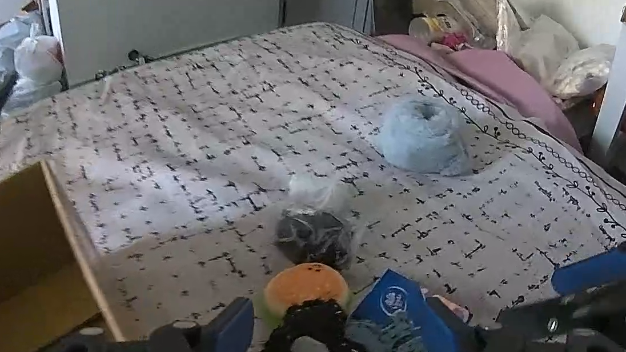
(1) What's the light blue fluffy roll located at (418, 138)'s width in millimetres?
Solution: 84
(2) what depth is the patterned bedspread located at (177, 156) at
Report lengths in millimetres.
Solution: 434
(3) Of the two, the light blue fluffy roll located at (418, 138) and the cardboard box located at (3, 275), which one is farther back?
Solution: light blue fluffy roll
